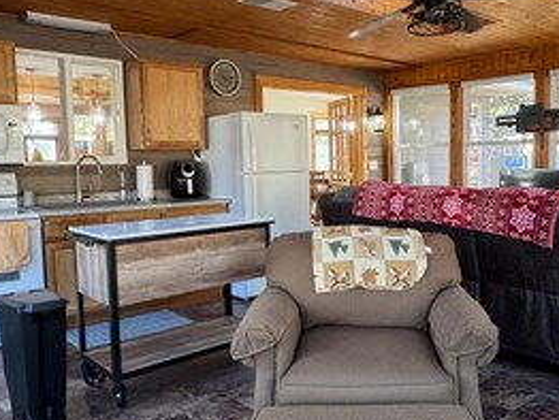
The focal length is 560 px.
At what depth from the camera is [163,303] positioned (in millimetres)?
5142

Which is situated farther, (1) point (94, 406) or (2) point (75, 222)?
(2) point (75, 222)

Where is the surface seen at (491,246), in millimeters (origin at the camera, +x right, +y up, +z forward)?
(1269, -214, 3203)

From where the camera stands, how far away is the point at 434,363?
2.16 metres

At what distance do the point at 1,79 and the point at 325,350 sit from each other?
347 centimetres

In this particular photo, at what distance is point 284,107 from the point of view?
32.6 feet

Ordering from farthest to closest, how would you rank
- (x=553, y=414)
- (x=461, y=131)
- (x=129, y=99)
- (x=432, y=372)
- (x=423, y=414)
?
1. (x=461, y=131)
2. (x=129, y=99)
3. (x=553, y=414)
4. (x=432, y=372)
5. (x=423, y=414)

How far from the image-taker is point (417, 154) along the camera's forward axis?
7.41 metres

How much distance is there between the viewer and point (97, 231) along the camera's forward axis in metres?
3.29

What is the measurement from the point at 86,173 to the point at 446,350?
4.04 m

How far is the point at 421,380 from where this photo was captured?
2050mm

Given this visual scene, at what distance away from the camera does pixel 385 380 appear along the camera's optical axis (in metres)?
2.06

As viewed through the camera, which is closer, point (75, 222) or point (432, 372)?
point (432, 372)

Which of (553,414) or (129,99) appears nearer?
(553,414)

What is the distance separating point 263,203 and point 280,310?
10.3 ft

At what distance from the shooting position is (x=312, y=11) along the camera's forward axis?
15.2 ft

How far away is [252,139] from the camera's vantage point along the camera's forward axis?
5.34 meters

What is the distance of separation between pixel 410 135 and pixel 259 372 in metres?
5.83

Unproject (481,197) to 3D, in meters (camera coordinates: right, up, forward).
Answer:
(1.21, 0.08, 3.23)

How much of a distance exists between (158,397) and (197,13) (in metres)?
3.03

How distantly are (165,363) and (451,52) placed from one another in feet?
16.1

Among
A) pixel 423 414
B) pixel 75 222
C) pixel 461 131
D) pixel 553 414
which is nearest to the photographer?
pixel 423 414

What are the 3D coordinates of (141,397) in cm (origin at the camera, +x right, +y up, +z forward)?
(-73, -104, 323)
